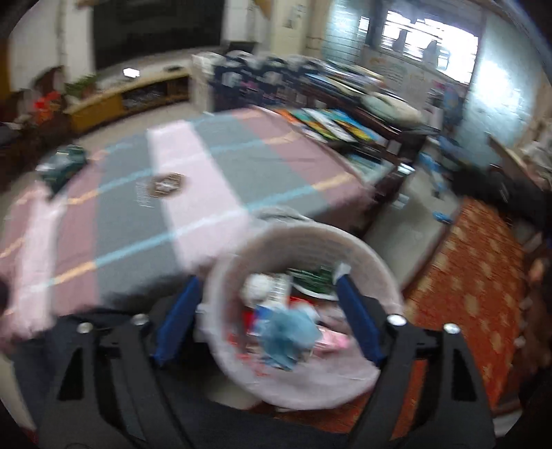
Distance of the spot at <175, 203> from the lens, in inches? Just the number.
14.3
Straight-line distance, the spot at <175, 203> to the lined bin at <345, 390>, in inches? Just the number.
15.7
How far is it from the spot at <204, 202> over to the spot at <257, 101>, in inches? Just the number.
63.8
